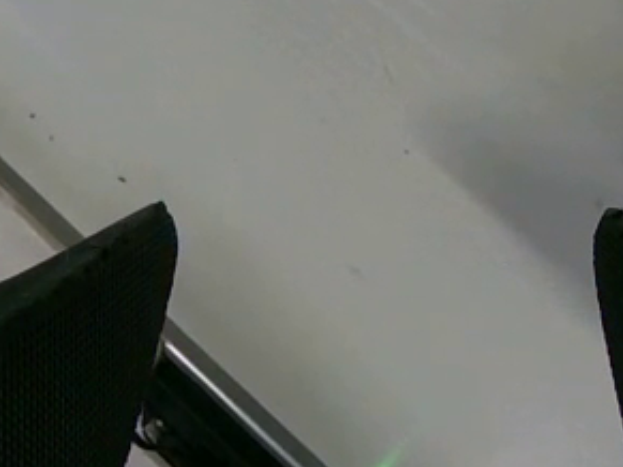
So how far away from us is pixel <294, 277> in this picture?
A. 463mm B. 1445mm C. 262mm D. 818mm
C. 262mm
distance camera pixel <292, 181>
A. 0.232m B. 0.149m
A. 0.232m
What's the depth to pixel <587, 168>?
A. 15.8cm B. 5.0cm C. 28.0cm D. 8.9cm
A. 15.8cm
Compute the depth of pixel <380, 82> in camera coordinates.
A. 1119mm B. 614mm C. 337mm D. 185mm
D. 185mm
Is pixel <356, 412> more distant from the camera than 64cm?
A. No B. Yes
A. No
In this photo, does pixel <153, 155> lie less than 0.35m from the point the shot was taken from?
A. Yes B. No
A. Yes
